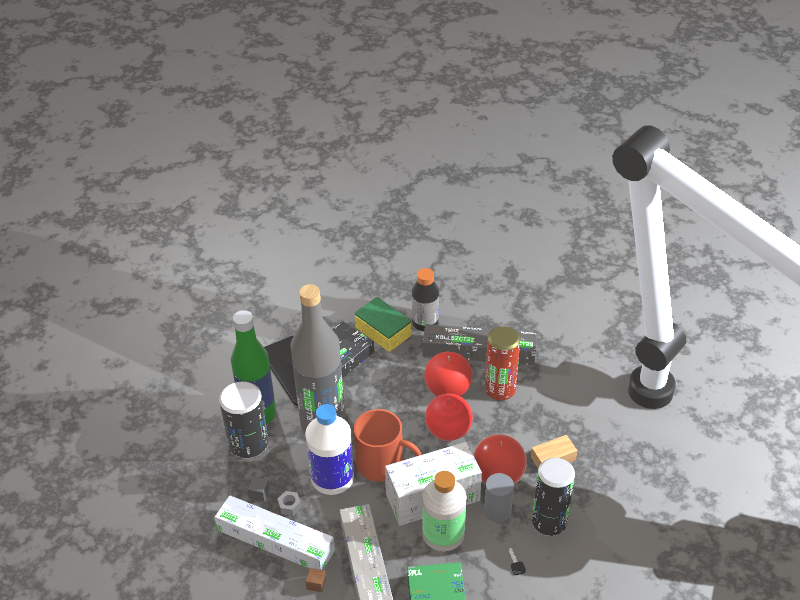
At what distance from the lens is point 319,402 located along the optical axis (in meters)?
1.750

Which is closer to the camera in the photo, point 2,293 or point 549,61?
point 2,293

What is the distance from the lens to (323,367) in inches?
66.72

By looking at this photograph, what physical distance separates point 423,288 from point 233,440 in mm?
424

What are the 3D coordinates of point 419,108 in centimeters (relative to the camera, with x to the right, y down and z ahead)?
(4.4, -43.0, 246.9)

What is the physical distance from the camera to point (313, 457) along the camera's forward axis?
5.507 ft

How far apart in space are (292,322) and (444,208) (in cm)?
42.6

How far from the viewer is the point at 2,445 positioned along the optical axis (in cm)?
181.2

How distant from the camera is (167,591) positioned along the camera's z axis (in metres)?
1.616

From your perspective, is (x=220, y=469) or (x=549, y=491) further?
(x=220, y=469)

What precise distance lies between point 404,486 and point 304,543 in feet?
0.558

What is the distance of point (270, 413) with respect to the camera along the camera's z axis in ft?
5.989

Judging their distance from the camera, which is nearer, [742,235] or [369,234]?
[742,235]

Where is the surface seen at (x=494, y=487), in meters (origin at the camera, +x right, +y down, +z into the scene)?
(0.142, 0.282, 1.654)

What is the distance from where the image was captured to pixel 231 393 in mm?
1724

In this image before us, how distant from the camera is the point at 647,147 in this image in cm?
155.6

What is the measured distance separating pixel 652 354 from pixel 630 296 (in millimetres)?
288

